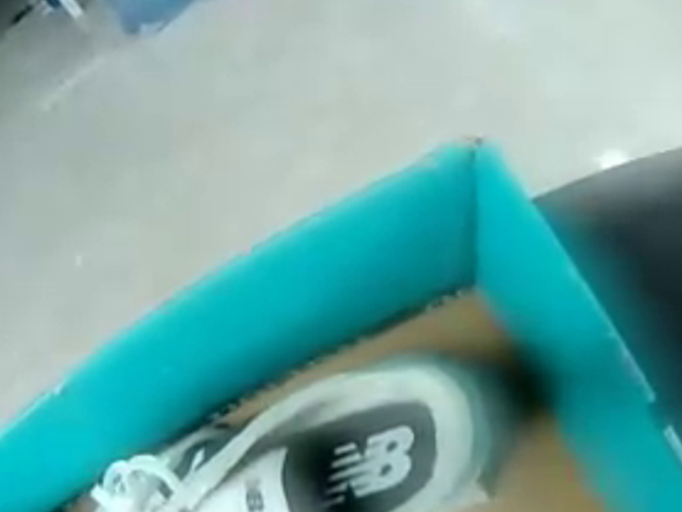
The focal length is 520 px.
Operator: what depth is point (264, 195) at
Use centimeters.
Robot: 136.2
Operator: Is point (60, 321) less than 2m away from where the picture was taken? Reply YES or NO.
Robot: YES.
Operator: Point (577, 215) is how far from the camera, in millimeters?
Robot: 335
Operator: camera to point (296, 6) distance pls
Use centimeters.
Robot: 165.8
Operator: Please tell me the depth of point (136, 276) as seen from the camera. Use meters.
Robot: 1.375
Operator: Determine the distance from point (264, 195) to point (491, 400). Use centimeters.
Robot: 113.4
